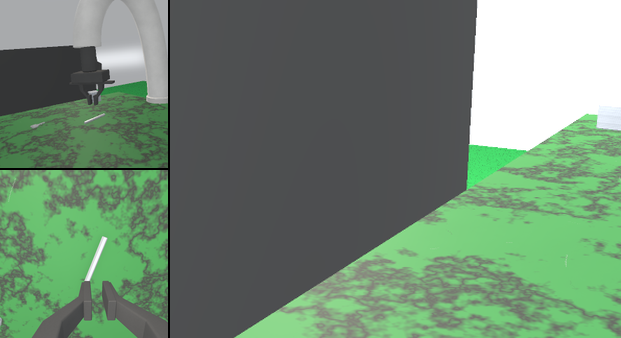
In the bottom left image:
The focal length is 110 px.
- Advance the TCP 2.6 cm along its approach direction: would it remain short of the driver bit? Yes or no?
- yes
